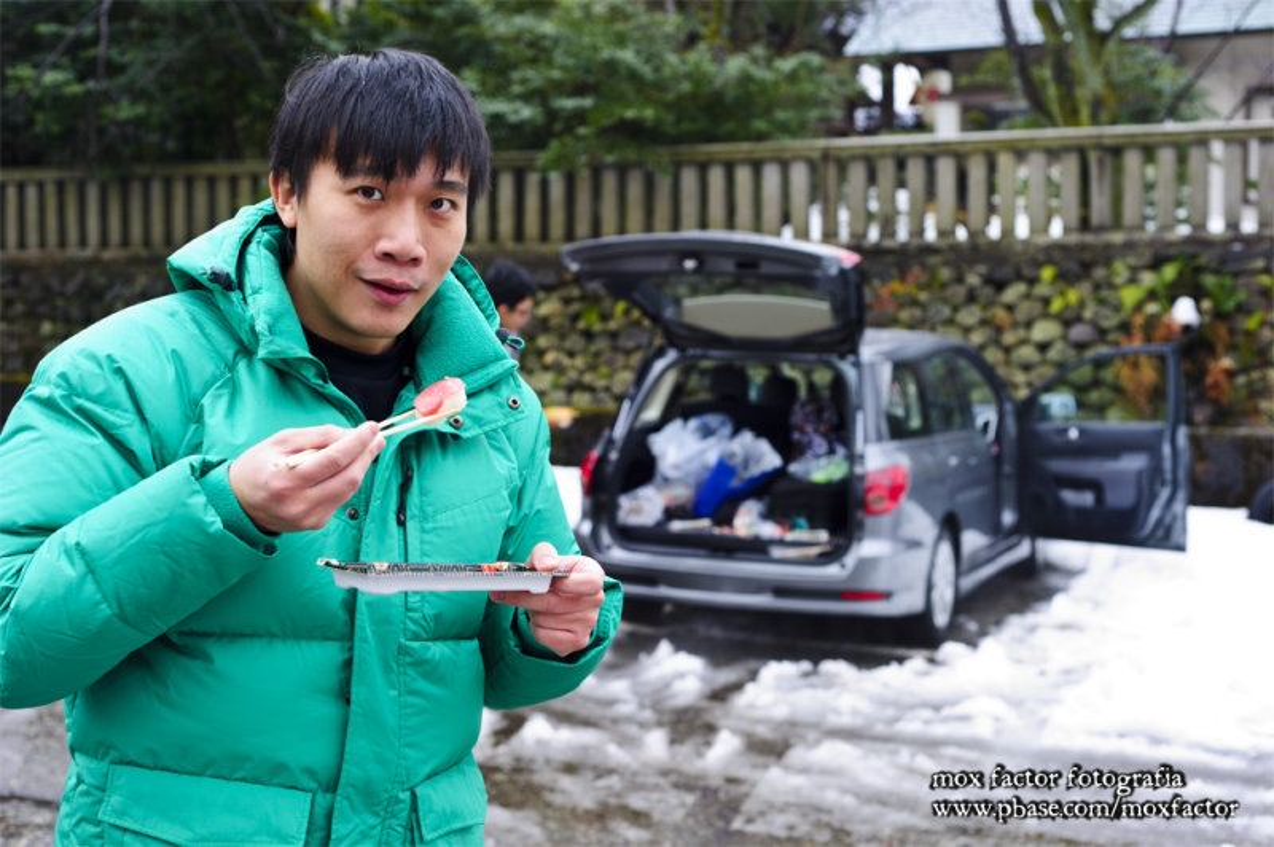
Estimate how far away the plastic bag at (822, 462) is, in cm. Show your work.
Opposite edges: (788, 473), (849, 460)
Physical size: about 33.4 cm
Apparent size = sqrt((849 - 788)^2 + (473 - 460)^2) = 62 px
Focal length: about 1290 px
Depth = focal length * physical size / apparent size = 1290 * 33.4 / 62 = 694.9 cm
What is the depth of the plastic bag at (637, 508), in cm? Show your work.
Opposite edges: (617, 506), (665, 506)
Physical size: about 26.3 cm
Apparent size = 665 - 617 = 48 px
Depth = focal length * physical size / apparent size = 1290 * 26.3 / 48 = 706.8 cm
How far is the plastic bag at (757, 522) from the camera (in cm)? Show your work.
Opposite edges: (732, 528), (785, 528)
Physical size: about 28.2 cm
Apparent size = 785 - 732 = 53 px
Depth = focal length * physical size / apparent size = 1290 * 28.2 / 53 = 686.4 cm
